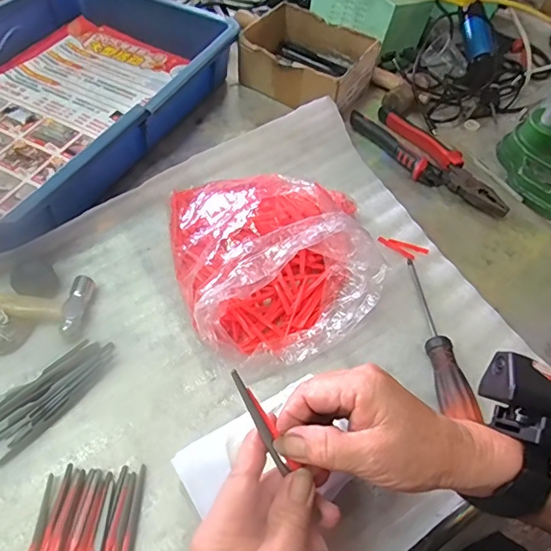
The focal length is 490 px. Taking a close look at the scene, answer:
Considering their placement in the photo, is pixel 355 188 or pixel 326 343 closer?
pixel 326 343

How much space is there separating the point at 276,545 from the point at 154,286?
29.5cm

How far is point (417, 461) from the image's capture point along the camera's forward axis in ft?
0.85

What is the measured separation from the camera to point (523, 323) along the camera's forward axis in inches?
19.35

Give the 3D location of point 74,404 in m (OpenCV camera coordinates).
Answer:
(-0.171, 0.109, 0.414)

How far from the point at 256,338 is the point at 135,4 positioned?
1.770 feet

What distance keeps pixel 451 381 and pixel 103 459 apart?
0.30 m

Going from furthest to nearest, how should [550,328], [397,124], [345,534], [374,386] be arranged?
[397,124] > [550,328] > [345,534] > [374,386]

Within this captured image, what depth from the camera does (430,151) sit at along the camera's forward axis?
2.040 ft

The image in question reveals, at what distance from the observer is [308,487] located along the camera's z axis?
0.899ft

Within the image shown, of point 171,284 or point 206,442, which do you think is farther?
point 171,284

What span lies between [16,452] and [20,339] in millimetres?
101

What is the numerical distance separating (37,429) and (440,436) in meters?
0.31

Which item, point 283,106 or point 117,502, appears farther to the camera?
point 283,106

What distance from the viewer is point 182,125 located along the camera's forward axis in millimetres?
631

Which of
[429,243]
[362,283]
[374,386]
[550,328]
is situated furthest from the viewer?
[429,243]

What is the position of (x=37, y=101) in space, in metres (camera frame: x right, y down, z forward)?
(-0.311, -0.228, 0.638)

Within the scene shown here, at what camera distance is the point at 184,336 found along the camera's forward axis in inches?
17.95

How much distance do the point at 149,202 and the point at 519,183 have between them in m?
0.45

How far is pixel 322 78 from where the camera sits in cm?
61.4

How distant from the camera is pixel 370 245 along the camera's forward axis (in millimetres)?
423

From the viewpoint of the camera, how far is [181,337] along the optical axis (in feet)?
1.49

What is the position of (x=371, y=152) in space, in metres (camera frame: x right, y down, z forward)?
(0.124, -0.160, 0.633)
